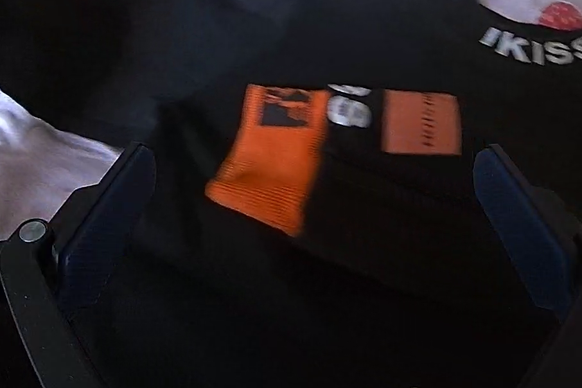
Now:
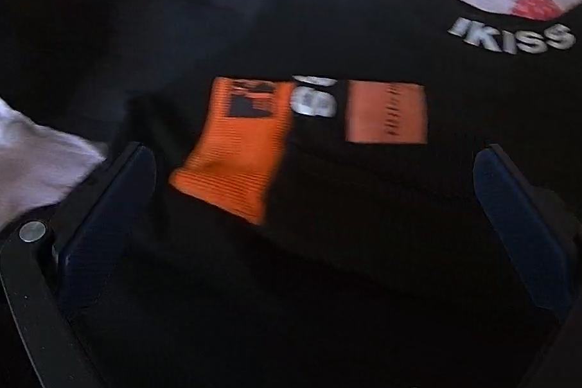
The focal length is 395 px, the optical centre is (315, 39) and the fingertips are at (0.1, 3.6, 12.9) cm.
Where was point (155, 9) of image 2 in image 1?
[180, 13]
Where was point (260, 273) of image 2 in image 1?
[297, 285]
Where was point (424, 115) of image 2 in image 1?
[458, 126]
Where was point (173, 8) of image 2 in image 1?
[199, 11]
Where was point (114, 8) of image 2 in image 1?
[136, 11]
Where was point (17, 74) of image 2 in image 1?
[32, 75]
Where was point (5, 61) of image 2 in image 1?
[21, 64]
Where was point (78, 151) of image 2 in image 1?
[100, 157]
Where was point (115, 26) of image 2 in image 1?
[138, 29]
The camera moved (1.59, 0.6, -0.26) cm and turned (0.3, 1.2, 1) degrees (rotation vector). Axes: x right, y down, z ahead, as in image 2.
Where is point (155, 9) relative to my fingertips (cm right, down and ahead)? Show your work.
In image 1: (180, 13)
Lens distortion: too large to triangulate
Depth ~ 28.5 cm
Right of the camera ~ -12.3 cm
Down from the camera ~ -2.2 cm
Offset = (right, down, depth) - fingertips = (-12.3, -2.2, 28.5) - (0.1, 3.6, 12.9) = (-12.4, -5.8, 15.6) cm
Between the fingers? no
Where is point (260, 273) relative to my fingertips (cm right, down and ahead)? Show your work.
In image 1: (297, 285)
Lens distortion: too large to triangulate
Depth ~ 15.8 cm
Right of the camera ~ -2.5 cm
Down from the camera ~ 10.9 cm
Offset = (right, down, depth) - fingertips = (-2.5, 10.9, 15.8) - (0.1, 3.6, 12.9) = (-2.6, 7.3, 2.9) cm
Between the fingers? no
